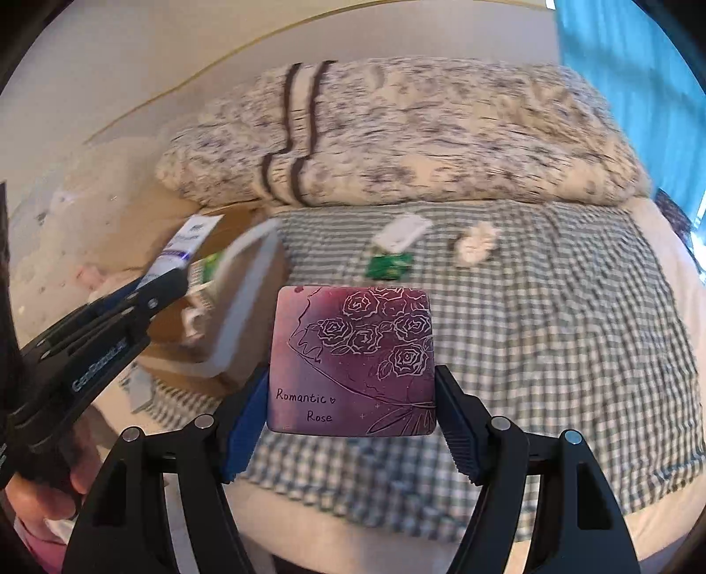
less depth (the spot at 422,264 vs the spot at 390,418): the spot at 390,418
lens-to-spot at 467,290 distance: 0.37 m
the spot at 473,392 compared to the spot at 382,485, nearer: the spot at 382,485
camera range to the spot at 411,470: 0.24 m
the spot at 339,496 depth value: 0.23 m
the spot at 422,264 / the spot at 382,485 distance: 0.33 m
